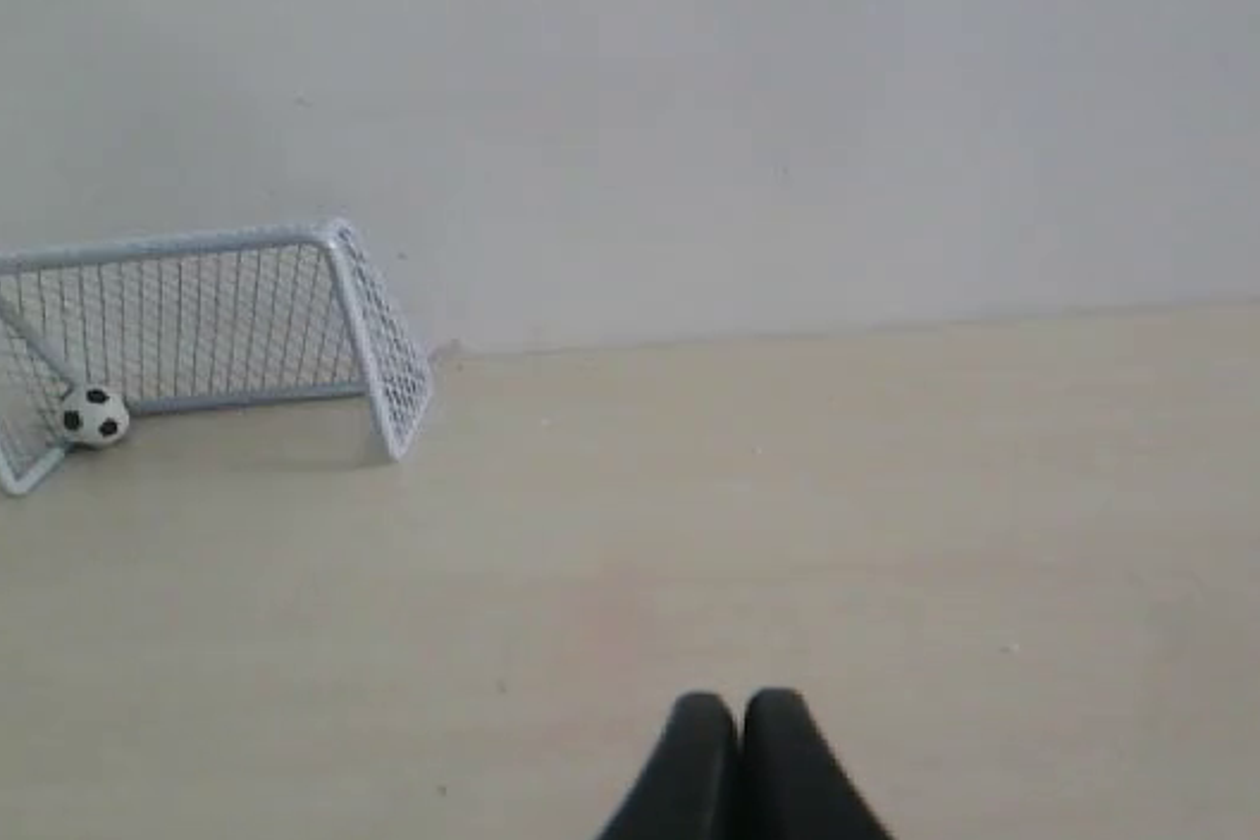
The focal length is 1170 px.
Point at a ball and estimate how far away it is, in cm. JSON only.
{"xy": [91, 416], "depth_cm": 63.9}
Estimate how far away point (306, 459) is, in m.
0.620
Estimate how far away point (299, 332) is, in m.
0.673
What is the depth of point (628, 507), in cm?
54.5
